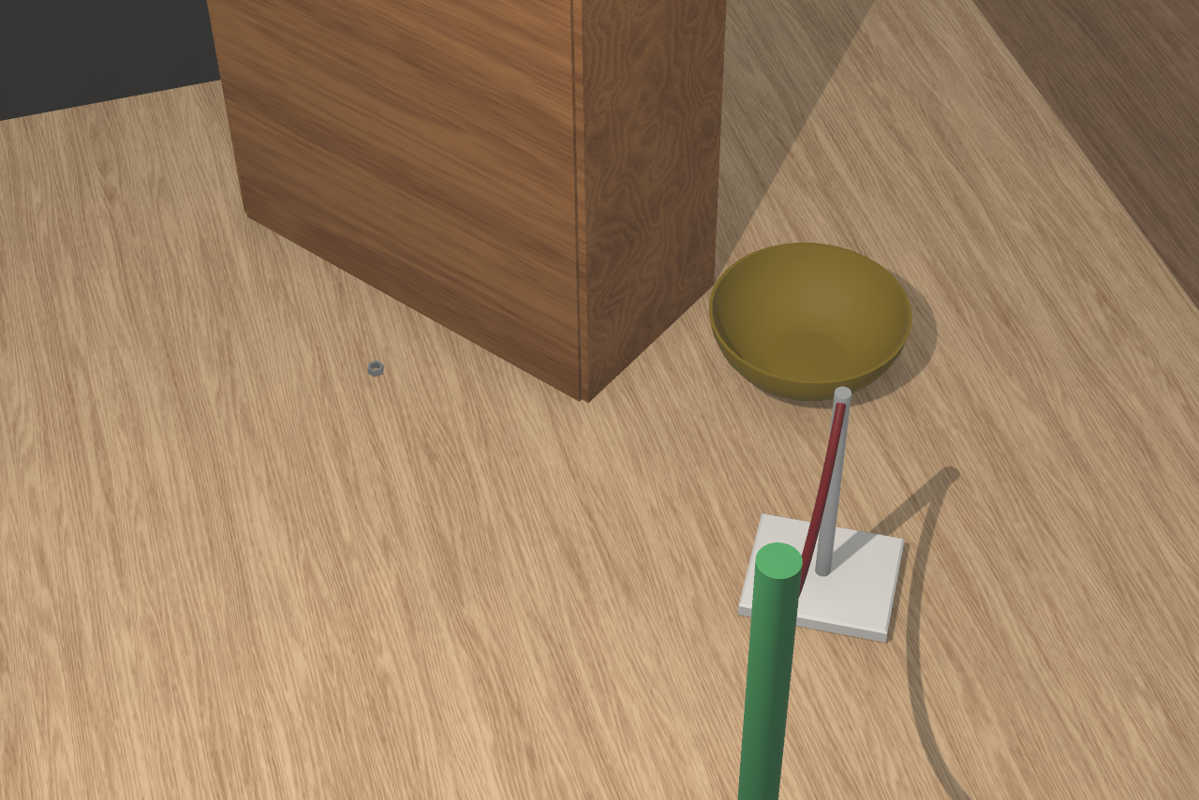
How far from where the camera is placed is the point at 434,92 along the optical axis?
5.432 ft

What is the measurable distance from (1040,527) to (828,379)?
0.234 m

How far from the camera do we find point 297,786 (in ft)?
4.995

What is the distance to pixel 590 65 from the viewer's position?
1.534m

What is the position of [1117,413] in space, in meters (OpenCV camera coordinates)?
(0.452, 0.012, 1.777)

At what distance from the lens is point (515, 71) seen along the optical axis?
157.3 centimetres

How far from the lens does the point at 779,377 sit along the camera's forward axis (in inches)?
67.81

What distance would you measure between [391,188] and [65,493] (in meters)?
0.381

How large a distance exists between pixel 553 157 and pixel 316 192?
0.336 metres

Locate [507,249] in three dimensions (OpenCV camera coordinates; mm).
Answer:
(-78, -127, 1723)

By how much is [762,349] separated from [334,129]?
42.6cm

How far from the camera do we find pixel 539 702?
1573mm

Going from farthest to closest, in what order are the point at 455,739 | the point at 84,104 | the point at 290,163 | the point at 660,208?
the point at 84,104, the point at 290,163, the point at 660,208, the point at 455,739

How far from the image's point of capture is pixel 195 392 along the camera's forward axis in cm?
180.4

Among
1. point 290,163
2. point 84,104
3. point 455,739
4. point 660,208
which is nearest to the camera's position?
point 455,739

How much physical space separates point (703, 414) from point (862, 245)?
268mm

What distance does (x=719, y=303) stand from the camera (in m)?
1.810

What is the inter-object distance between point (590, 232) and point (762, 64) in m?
0.547

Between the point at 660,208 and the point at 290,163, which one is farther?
the point at 290,163

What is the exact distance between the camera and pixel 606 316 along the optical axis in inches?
68.64

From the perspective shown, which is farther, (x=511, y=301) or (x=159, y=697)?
(x=511, y=301)

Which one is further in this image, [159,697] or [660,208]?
[660,208]

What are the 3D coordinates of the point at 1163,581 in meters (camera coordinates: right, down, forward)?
(0.457, 0.147, 1.649)
